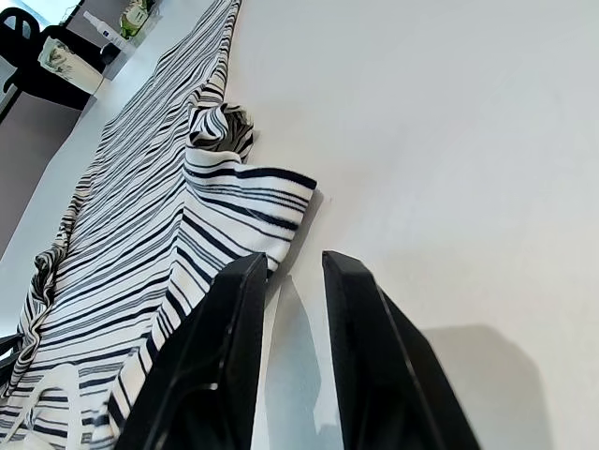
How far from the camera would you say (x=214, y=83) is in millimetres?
252

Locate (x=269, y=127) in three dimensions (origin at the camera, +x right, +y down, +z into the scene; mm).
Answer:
(-18, -71, 177)

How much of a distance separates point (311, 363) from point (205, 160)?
0.406ft

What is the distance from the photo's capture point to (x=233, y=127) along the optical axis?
0.18 m

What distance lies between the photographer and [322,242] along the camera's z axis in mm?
122

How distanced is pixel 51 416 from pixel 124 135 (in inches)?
13.43

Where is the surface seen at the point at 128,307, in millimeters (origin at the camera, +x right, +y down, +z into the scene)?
(-117, 46, 197)

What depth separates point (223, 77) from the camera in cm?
25.5

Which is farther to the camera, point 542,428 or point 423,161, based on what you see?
point 423,161

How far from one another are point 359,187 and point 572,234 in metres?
0.07

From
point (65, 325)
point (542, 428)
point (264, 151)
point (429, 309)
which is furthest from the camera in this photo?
point (65, 325)

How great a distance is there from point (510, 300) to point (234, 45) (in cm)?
30.9

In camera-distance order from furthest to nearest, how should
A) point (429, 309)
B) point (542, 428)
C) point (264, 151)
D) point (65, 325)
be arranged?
point (65, 325) > point (264, 151) > point (429, 309) > point (542, 428)

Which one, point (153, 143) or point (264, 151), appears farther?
point (153, 143)

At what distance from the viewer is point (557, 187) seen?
8.3 cm

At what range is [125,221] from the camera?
10.61 inches

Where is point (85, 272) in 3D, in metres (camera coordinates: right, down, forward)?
(-0.209, 0.030, 0.280)

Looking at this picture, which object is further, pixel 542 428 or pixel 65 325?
pixel 65 325

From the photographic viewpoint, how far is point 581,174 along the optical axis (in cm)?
8.1

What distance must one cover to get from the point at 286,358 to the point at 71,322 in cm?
24.2

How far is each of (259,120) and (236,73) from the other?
9.1 centimetres

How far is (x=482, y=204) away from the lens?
0.09m

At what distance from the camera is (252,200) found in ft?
0.46
